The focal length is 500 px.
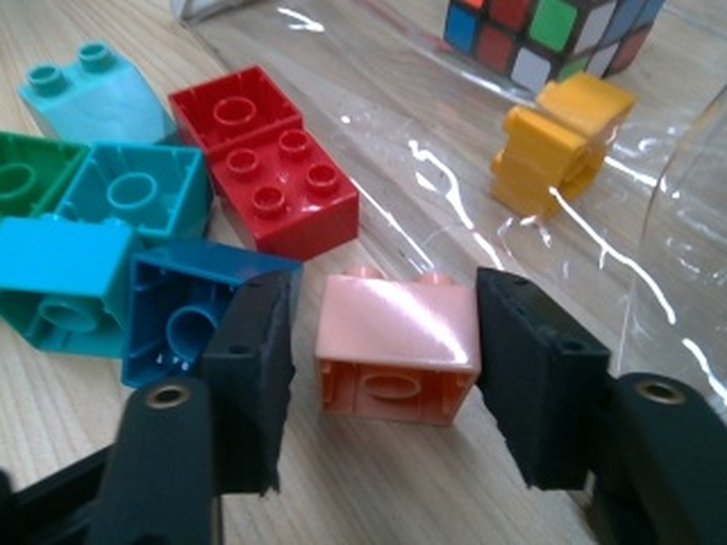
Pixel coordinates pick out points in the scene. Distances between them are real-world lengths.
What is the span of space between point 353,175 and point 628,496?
123 mm

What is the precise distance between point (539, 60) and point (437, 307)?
126 mm

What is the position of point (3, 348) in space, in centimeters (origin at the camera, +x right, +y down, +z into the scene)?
(-9.4, 2.0, 12.3)

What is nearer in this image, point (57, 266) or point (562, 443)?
point (562, 443)

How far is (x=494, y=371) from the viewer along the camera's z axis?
8.6cm

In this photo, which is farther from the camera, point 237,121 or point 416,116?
point 416,116

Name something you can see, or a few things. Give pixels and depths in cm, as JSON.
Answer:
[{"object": "pink brick", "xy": [398, 346], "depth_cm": 8.4}]

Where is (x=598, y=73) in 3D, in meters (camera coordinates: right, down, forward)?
(0.089, -0.076, 0.191)

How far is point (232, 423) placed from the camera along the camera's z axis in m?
0.069

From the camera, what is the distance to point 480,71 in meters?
0.197

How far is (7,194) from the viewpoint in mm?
125

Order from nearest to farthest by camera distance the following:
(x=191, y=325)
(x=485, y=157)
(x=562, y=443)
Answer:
1. (x=562, y=443)
2. (x=191, y=325)
3. (x=485, y=157)

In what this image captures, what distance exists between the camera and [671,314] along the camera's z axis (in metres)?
0.137

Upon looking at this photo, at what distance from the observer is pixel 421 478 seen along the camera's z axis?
111 mm

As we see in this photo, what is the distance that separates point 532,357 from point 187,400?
48mm

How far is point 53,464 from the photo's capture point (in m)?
0.108

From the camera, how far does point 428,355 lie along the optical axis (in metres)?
0.083

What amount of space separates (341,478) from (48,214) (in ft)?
0.302
